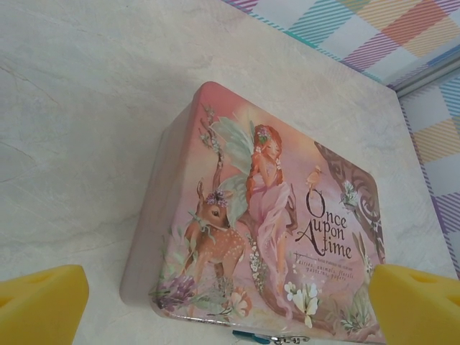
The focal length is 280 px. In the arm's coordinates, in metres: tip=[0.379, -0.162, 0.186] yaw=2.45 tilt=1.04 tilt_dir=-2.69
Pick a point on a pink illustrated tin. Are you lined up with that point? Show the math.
Pink illustrated tin: pixel (257, 240)
Going straight down, the gripper lands at: (103, 296)
Offset right in the image ≈ 0.082 m
Offset up in the image ≈ 0.037 m
Image right, in the arm's axes = (cos(yaw), sin(yaw)) = (cos(2.45), sin(2.45)) = (-0.770, 0.638)
Image up, in the arm's axes = (-sin(yaw), cos(yaw)) = (-0.638, -0.770)
Move = offset right · image right + offset up · image up = 0.082 · (-0.770, 0.638) + 0.037 · (-0.638, -0.770) = (-0.087, 0.024) m
Goal = tip + move = (0.379, -0.162) + (-0.087, 0.024) = (0.292, -0.138) m
Length of the move = √((-0.087)² + 0.024²) = 0.090 m
Lined up (within 0.02 m)? 0.090 ≥ 0.02, so no
